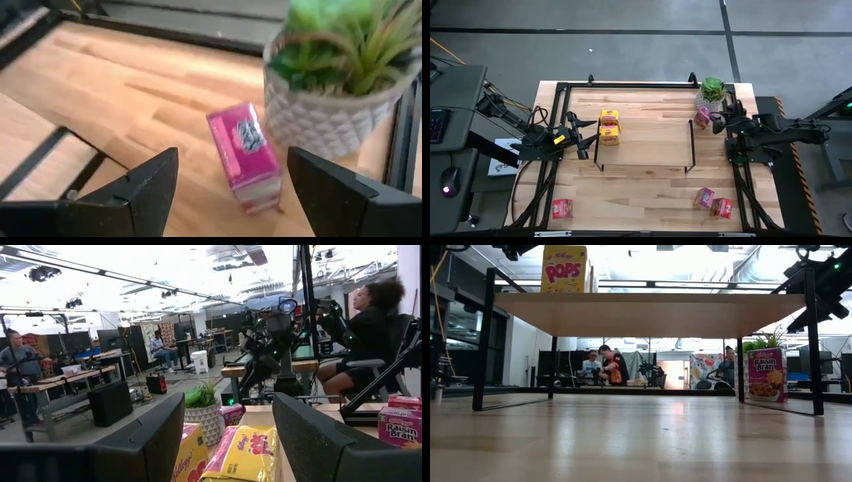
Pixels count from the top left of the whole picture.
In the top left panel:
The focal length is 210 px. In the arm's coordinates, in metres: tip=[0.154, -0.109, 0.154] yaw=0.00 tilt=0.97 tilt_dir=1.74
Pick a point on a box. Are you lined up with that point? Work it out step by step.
Box: at (245, 155)
Spot straight below the gripper: (246, 187)
Gap right in the image ≈ 0.002 m
Gap up in the image ≈ 0.022 m
Image right, in the arm's axes = (cos(yaw), sin(yaw)) = (cos(0.00), sin(0.00)) = (1.000, 0.000)
Image up, in the arm's axes = (-sin(yaw), cos(yaw)) = (0.000, 1.000)
Move = gap right × image right + gap up × image up = 0.002 × (1.000, 0.000) + 0.022 × (0.000, 1.000) = (0.002, 0.022) m
New position = tip + move = (0.154, -0.109) + (0.002, 0.022) = (0.156, -0.087) m
Length of the move = √(0.002² + 0.022²) = 0.022 m
Lined up (within 0.02 m)? 0.022 ≥ 0.02, so no
